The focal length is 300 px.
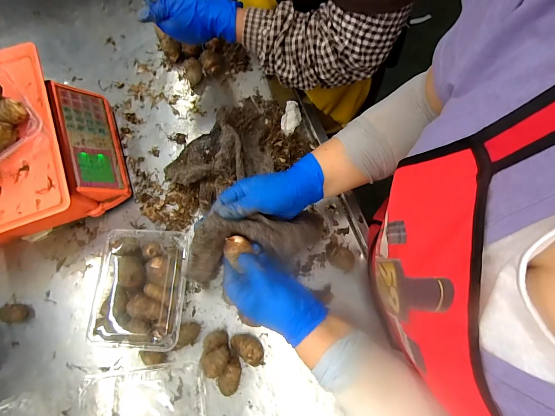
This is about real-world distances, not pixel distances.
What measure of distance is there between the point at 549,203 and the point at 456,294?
8.0cm

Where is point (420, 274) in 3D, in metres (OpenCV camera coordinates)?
(0.115, 0.054, 0.243)

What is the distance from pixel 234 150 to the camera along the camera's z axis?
54.2 cm

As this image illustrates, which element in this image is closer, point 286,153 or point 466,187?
point 466,187

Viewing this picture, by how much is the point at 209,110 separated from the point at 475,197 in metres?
0.52

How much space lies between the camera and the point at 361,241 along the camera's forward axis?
0.53 metres

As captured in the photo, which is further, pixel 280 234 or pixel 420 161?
pixel 280 234

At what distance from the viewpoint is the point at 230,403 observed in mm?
464

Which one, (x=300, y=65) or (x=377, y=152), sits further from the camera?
(x=300, y=65)

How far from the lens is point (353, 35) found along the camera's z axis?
384mm

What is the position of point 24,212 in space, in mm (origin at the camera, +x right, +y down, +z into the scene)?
(-353, 7, 421)

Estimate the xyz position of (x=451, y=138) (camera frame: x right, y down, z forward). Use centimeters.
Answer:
(13.0, -5.2, 22.6)

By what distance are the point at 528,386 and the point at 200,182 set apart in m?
0.48

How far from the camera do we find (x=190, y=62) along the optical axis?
59.3 centimetres

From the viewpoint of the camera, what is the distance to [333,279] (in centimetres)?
51.7

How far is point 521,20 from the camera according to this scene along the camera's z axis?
0.606ft

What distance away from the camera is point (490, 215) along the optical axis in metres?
0.20

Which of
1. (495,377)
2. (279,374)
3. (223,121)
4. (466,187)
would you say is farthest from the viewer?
(223,121)

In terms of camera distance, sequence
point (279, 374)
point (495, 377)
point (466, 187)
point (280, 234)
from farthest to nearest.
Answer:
point (279, 374)
point (280, 234)
point (466, 187)
point (495, 377)

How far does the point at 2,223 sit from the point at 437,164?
0.54 m

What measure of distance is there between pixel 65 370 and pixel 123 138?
0.40 m

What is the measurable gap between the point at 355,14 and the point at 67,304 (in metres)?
0.61

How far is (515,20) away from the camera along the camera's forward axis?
0.617ft
